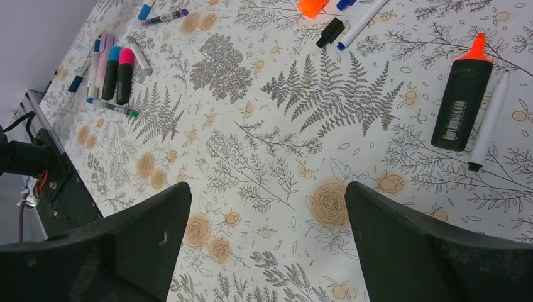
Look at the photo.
Measure the gap from the fingertips to the pen at (478, 154).
Answer: 173 mm
Compared with the jaws, is the orange-tipped highlighter at (471, 70) on the left or the right?
Answer: right
